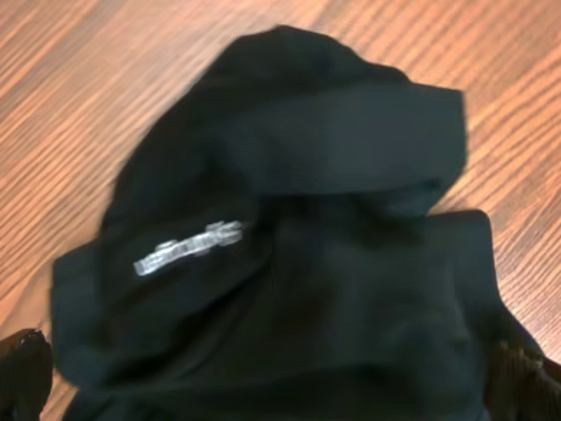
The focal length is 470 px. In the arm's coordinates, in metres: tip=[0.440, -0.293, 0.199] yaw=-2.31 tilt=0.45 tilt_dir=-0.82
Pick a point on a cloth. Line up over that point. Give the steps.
Cloth: pixel (278, 306)
Where the gripper would land: (259, 263)
Offset right in the image ≈ 0.009 m
Offset up in the image ≈ -0.020 m
Image right, in the arm's axes = (cos(yaw), sin(yaw)) = (cos(-2.31), sin(-2.31)) = (-0.674, -0.739)
Image up, in the arm's axes = (-sin(yaw), cos(yaw)) = (0.739, -0.674)
Move = offset right × image right + offset up × image up = 0.009 × (-0.674, -0.739) + (-0.020) × (0.739, -0.674) = (-0.021, 0.007) m
New position = tip + move = (0.440, -0.293) + (-0.021, 0.007) = (0.419, -0.286) m
Length of the move = √((-0.021)² + 0.007²) = 0.022 m
Lined up before the move (within 0.02 m)? 0.022 ≥ 0.02, so no
